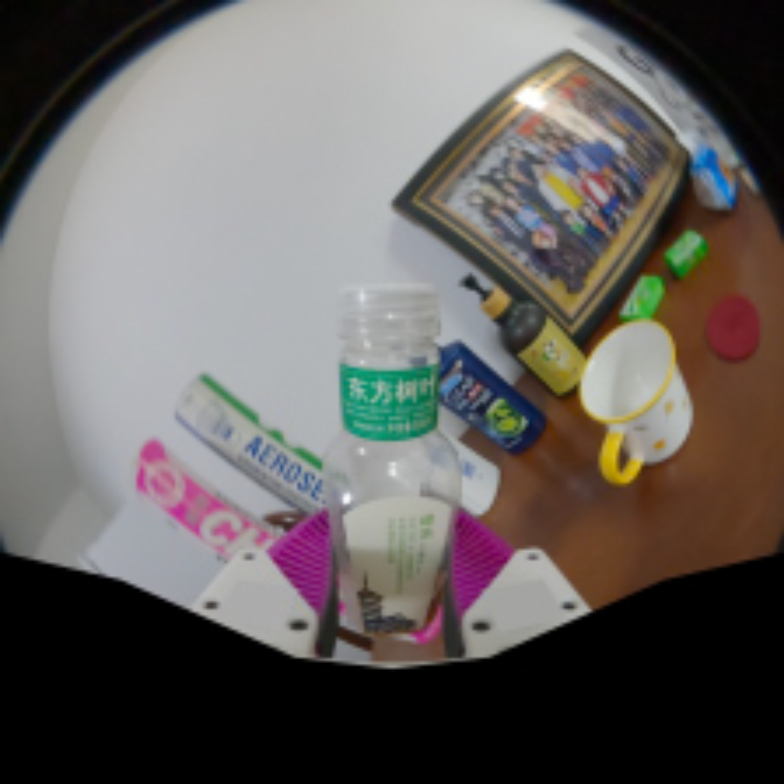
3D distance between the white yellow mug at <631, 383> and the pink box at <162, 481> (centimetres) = 44
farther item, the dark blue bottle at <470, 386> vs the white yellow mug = dark blue bottle
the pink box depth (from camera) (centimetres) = 21
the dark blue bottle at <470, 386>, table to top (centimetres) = 16
